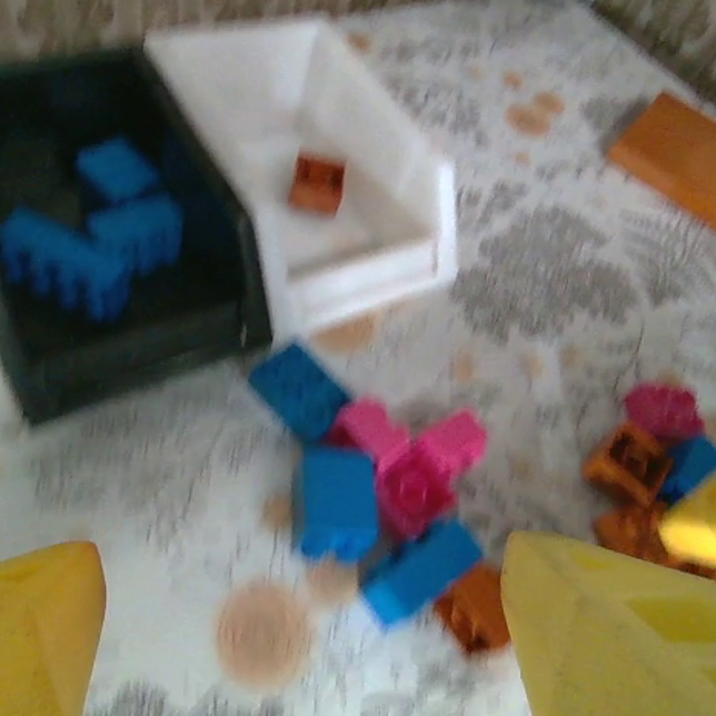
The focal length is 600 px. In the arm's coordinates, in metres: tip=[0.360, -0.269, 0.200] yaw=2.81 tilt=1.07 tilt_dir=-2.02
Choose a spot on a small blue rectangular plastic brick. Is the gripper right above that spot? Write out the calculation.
Small blue rectangular plastic brick: pixel (425, 568)
Where the gripper would land: (215, 688)
Gap right in the picture ~ 0.083 m
Gap up in the picture ~ 0.041 m
Picture right, in the arm's axes = (cos(yaw), sin(yaw)) = (cos(2.81), sin(2.81)) = (-0.946, 0.326)
Picture up, in the arm's axes = (-sin(yaw), cos(yaw)) = (-0.326, -0.946)
Move = gap right * picture right + gap up * picture up = 0.083 * (-0.946, 0.326) + 0.041 * (-0.326, -0.946) = (-0.092, -0.012) m
Target = tip + move = (0.360, -0.269) + (-0.092, -0.012) = (0.268, -0.281) m
Length of the move = sqrt((-0.092)**2 + (-0.012)**2) = 0.093 m
Lined up (within 0.02 m)? 0.093 >= 0.02, so no
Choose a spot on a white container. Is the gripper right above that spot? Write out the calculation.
White container: pixel (267, 91)
Where the gripper would land: (215, 688)
Gap right in the picture ~ 0.010 m
Gap up in the picture ~ 0.337 m
Picture right, in the arm's axes = (cos(yaw), sin(yaw)) = (cos(2.81), sin(2.81)) = (-0.946, 0.326)
Picture up, in the arm's axes = (-sin(yaw), cos(yaw)) = (-0.326, -0.946)
Move = gap right * picture right + gap up * picture up = 0.010 * (-0.946, 0.326) + 0.337 * (-0.326, -0.946) = (-0.119, -0.316) m
Target = tip + move = (0.360, -0.269) + (-0.119, -0.316) = (0.241, -0.585) m
Length of the move = sqrt((-0.119)**2 + (-0.316)**2) = 0.338 m
Lined up (within 0.02 m)? 0.338 >= 0.02, so no
